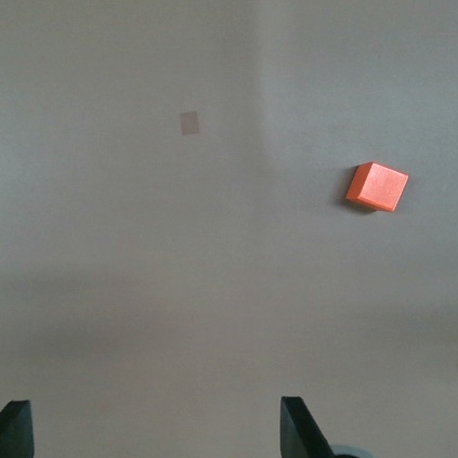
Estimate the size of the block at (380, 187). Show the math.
Physical size ≈ 6.0 cm
Endpoints: (354, 177), (400, 196)
Apparent size = √((400 - 354)² + (196 - 177)²) = 50 px
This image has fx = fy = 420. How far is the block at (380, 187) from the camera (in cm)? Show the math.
Distance = focal length × physical size / apparent size = 420 × 6.0 / 50 = 50.4 cm
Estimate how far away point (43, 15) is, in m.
0.554
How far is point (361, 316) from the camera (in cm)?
58.8
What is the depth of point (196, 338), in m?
0.600
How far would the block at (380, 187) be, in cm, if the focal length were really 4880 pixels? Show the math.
Distance = focal length × physical size / apparent size = 4880 × 6.0 / 50 = 585.6 cm
